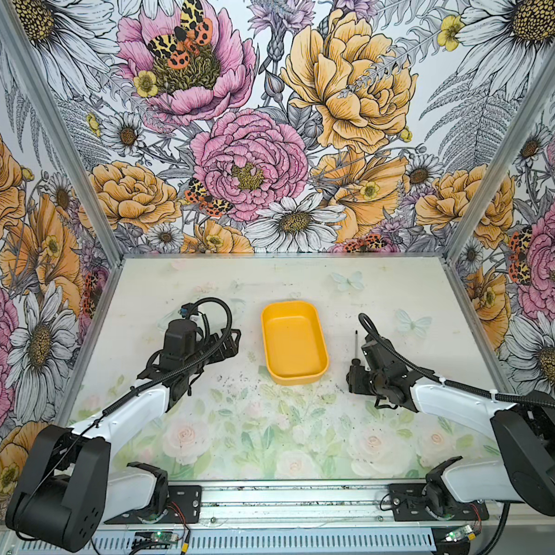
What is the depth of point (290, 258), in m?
1.258
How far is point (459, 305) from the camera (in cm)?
112.5
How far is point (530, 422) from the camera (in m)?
0.491
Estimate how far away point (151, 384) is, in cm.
58.8
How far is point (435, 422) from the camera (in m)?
0.869
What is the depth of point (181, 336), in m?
0.667
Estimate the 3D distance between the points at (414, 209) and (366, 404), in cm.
63.9
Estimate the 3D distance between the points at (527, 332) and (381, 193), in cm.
55.1
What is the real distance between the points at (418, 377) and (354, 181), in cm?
63.4
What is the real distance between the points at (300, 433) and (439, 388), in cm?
37.9
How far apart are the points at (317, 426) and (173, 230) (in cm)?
77.3
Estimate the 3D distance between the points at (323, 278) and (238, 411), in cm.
53.0
